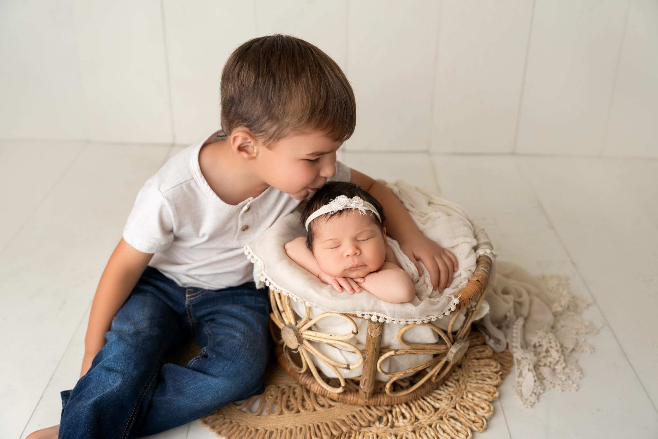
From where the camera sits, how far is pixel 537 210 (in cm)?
179

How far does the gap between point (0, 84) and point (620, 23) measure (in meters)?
2.34

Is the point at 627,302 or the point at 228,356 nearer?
the point at 228,356

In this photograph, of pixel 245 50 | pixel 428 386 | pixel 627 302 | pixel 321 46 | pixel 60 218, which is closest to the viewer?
pixel 245 50

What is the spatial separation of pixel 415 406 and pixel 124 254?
0.66m

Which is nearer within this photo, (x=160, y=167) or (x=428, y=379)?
(x=428, y=379)

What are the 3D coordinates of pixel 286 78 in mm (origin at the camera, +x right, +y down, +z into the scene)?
(-70, -235, 903)

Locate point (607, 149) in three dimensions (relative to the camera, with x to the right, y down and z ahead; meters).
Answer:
(1.12, -0.28, 2.19)

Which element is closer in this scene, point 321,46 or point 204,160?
point 204,160

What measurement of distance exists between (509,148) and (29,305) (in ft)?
5.79

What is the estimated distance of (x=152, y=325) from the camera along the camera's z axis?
3.65 ft

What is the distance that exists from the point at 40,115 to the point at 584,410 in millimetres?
2141

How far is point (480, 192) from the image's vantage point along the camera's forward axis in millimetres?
1887

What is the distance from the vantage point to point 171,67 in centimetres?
205

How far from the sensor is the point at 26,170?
6.39ft

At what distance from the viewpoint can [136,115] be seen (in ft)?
7.07

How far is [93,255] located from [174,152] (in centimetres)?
70

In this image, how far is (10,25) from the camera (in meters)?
2.00

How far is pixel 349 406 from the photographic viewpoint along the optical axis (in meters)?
1.10

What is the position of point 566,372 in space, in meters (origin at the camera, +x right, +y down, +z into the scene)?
(0.52, 0.33, 1.18)

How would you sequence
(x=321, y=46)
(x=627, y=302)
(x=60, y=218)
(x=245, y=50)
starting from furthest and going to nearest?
1. (x=321, y=46)
2. (x=60, y=218)
3. (x=627, y=302)
4. (x=245, y=50)

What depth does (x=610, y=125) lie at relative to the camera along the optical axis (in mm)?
2146

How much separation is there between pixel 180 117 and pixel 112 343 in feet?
4.24
